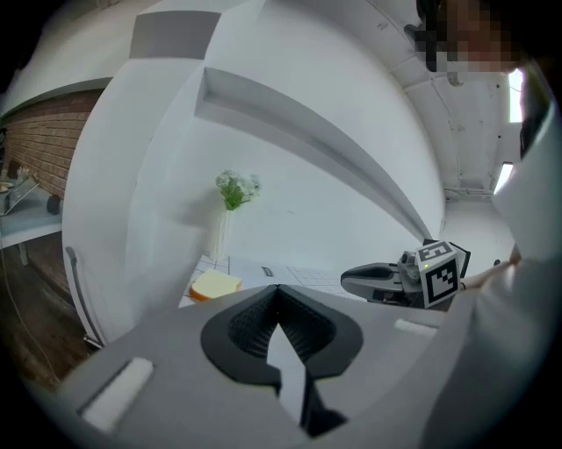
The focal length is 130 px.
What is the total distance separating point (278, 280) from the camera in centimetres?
51.3

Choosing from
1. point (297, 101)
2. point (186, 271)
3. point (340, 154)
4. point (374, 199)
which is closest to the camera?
point (297, 101)

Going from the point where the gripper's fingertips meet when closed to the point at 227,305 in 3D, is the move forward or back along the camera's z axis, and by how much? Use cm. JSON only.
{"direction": "back", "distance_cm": 3.8}

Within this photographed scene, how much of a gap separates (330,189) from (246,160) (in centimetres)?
48.7

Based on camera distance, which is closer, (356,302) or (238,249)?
(356,302)

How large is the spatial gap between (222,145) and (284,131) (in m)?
0.312

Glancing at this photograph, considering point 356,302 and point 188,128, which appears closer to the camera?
point 356,302

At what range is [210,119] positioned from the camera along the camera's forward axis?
0.467m

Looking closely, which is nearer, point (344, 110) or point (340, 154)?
point (344, 110)

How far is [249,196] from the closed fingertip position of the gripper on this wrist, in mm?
446

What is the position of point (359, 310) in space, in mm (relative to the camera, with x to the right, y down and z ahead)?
(46, 51, 61)

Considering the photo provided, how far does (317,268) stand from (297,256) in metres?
0.180

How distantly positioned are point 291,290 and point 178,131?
653 mm

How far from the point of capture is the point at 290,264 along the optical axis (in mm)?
712

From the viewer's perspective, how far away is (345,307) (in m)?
0.067

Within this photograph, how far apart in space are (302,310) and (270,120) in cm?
73.8

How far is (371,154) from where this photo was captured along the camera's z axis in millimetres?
659

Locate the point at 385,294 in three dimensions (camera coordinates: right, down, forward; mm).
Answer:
(163, 112, 159)

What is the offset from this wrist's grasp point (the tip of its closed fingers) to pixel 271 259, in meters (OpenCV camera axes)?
(-0.051, 0.137, 0.560)

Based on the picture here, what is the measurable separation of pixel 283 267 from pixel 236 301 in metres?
0.620

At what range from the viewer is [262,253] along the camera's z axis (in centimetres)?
64.8

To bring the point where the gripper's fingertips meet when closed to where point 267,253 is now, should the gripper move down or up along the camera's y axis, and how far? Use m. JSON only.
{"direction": "down", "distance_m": 0.106}

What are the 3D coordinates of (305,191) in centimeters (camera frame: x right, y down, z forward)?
(13.1, -16.3, 67.8)

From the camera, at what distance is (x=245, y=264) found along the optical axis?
1.846 feet

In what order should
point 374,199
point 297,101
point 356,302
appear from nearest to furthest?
point 356,302, point 297,101, point 374,199

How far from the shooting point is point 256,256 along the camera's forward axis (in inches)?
25.20

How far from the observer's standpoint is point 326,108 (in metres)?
0.493
